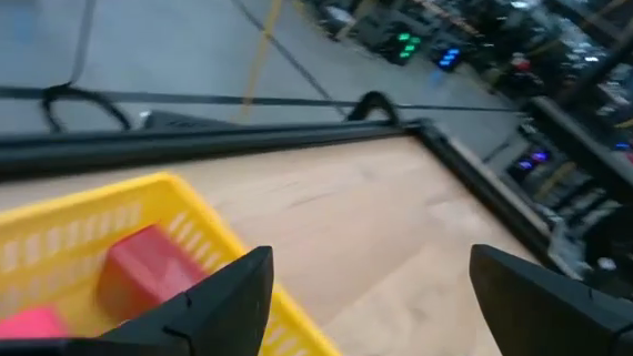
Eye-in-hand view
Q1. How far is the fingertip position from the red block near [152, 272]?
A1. Around 10.3 cm to the red block near [152, 272].

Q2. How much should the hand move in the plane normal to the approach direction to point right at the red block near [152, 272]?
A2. Move 9.1 cm left and 3.0 cm down.

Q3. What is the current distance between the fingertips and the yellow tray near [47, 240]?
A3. Around 13.6 cm, I'd say.

